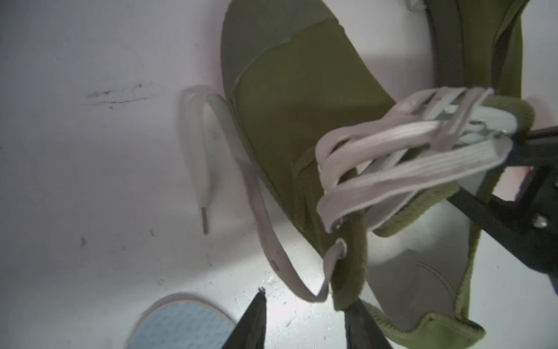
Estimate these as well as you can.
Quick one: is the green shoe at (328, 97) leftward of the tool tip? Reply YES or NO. NO.
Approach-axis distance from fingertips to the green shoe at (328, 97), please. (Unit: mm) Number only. 65
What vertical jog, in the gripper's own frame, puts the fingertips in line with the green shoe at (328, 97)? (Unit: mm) 78 up
